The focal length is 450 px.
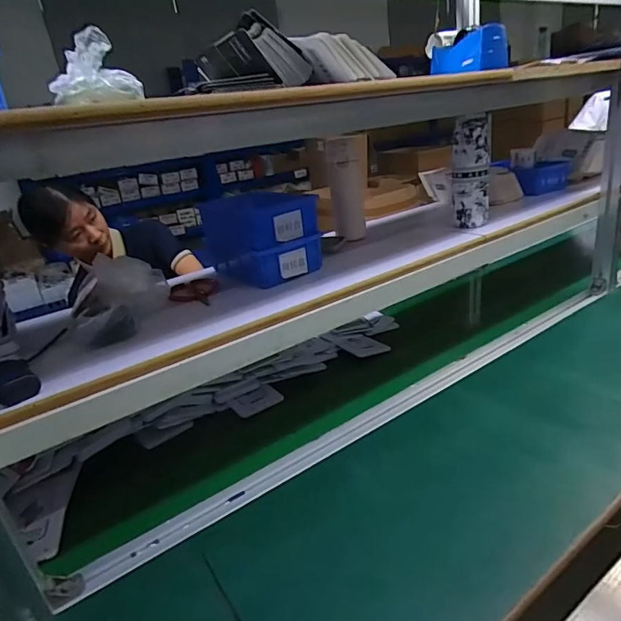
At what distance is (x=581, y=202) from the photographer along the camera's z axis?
0.994 m

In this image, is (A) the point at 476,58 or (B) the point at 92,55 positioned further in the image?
(A) the point at 476,58

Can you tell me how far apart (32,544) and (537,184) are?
115.1 cm

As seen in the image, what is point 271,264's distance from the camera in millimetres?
675

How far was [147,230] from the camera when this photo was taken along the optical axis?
44.57 inches

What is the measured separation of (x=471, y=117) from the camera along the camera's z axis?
0.787 metres

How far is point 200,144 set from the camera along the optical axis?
0.640 metres

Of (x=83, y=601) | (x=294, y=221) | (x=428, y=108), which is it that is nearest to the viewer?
(x=83, y=601)

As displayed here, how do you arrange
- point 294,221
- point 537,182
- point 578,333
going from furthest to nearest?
1. point 537,182
2. point 578,333
3. point 294,221

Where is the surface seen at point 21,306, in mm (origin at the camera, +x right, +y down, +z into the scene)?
(-1593, -21, 2445)

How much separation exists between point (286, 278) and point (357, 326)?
1.168 ft

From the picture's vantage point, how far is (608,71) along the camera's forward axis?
826 millimetres

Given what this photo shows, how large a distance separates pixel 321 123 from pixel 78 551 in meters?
0.710

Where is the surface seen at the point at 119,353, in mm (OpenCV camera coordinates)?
(-239, 54, 554)

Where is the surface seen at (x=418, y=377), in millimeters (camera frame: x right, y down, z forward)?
(198, 123, 815)

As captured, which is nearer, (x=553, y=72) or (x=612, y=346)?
(x=553, y=72)

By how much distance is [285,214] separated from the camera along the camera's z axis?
0.665 m

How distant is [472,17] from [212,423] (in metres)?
1.114

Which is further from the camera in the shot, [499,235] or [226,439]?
[499,235]

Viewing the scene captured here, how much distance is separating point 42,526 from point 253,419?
32.9 cm

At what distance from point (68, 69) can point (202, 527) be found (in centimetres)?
54.3

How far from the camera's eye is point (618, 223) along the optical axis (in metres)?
0.975

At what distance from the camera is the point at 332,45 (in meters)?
0.530
